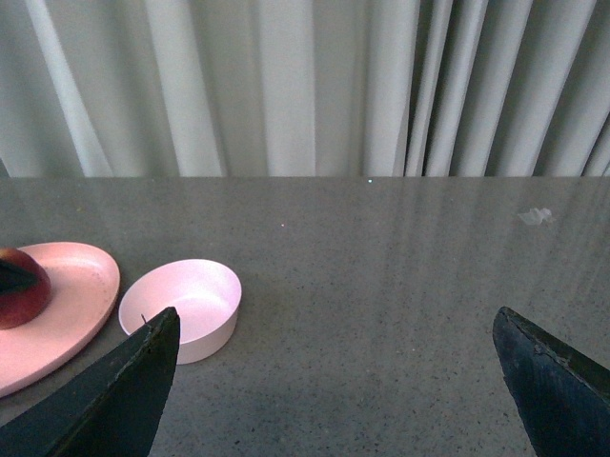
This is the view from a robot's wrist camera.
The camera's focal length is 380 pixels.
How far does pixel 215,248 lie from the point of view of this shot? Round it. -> 0.53 meters
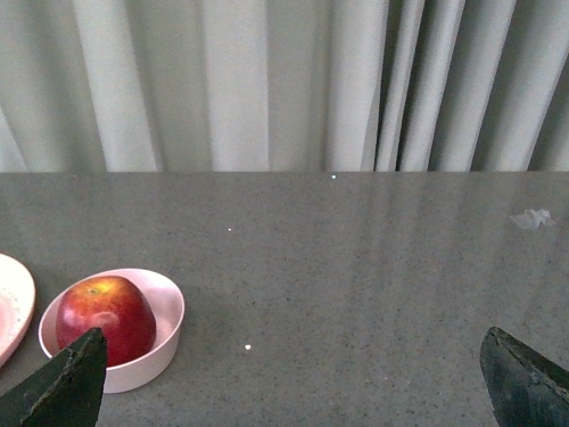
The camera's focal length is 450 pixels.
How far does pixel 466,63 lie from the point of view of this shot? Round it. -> 0.65 meters
